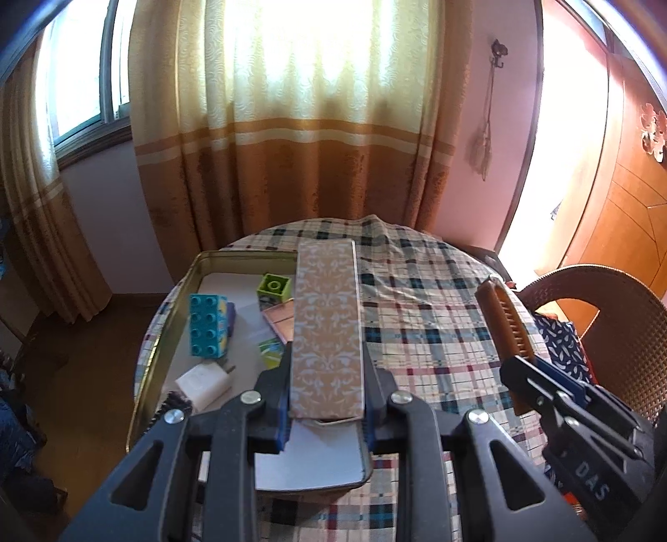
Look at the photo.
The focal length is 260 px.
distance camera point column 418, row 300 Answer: I'd say 35.7 cm.
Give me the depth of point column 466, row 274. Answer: Its depth is about 39.8 cm.
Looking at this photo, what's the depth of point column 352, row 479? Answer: 16.8 cm, roughly.
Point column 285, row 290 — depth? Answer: 28.5 cm from the camera.
